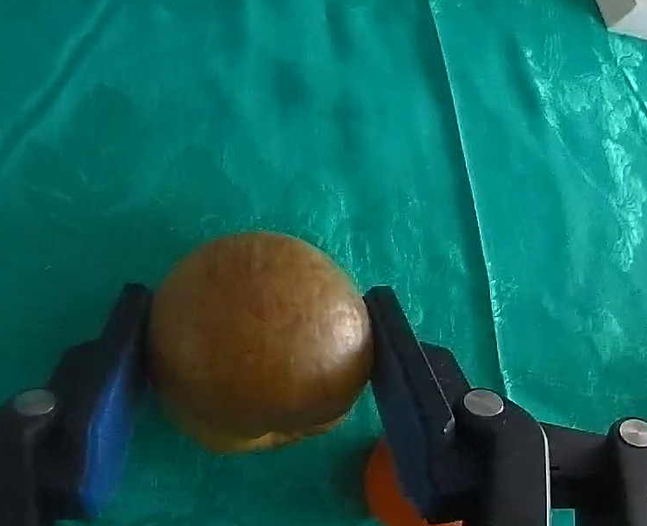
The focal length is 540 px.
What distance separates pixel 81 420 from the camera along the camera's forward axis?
0.076 metres

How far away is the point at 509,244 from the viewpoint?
17.1 centimetres

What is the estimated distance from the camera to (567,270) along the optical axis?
0.178 m

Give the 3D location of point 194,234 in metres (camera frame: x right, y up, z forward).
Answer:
(-0.033, 0.007, 0.137)

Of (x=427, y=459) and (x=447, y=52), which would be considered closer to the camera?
(x=427, y=459)

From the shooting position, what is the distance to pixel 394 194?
0.522 feet

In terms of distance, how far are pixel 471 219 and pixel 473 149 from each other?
25mm

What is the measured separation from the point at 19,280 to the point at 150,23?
3.35 inches

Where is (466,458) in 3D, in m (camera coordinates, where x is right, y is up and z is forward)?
(0.023, -0.031, 0.079)

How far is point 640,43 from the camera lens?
0.232 meters

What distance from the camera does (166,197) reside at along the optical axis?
0.446 ft

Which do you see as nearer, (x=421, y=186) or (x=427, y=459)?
(x=427, y=459)

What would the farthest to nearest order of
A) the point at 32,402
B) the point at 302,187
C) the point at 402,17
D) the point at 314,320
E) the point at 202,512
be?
the point at 402,17, the point at 302,187, the point at 202,512, the point at 314,320, the point at 32,402

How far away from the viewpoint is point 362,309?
10.8 cm

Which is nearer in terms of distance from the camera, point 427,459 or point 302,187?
point 427,459

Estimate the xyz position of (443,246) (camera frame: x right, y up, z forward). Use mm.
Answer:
(37, 4, 162)

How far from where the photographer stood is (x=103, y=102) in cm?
13.4

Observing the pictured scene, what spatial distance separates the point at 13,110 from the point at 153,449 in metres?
0.098

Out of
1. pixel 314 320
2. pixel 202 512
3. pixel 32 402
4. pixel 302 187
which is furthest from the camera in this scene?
pixel 302 187

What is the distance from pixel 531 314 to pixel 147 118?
134mm

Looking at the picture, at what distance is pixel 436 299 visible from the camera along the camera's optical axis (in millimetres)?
157

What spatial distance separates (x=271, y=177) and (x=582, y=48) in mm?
164
